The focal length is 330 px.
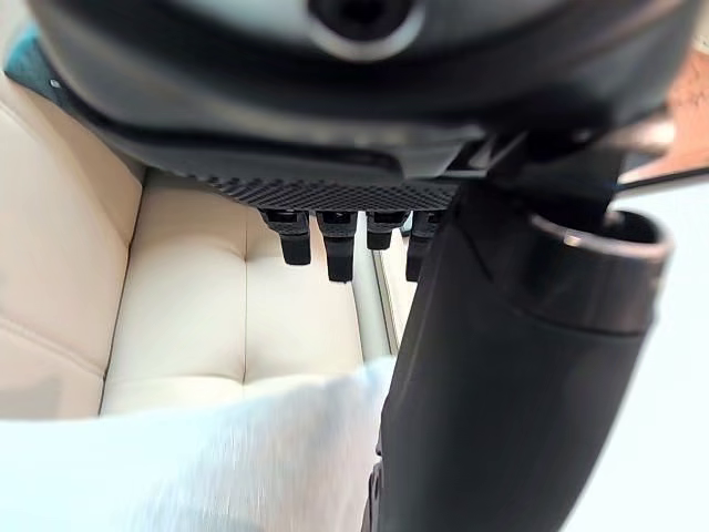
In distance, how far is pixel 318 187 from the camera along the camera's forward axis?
0.225 feet

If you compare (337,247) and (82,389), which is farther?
(82,389)

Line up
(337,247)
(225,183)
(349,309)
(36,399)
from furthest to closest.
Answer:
(349,309), (36,399), (337,247), (225,183)

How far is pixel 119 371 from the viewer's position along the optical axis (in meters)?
0.461

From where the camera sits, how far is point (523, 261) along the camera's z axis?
0.161ft

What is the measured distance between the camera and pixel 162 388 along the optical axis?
0.469 metres

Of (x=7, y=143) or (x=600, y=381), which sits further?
(x=7, y=143)

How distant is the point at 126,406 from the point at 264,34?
0.546 metres

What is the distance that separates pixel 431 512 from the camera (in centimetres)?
6.7

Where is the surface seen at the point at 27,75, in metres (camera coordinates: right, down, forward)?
(-0.409, -0.251, 0.379)

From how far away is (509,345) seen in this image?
52 millimetres

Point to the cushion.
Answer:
(223,459)

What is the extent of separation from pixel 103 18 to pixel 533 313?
6.7 cm

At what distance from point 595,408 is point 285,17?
69mm

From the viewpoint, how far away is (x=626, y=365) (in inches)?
1.95

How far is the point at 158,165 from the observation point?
0.060 m

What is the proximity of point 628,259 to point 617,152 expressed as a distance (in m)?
0.016

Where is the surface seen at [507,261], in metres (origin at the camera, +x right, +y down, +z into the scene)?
(0.021, -0.004, 0.050)
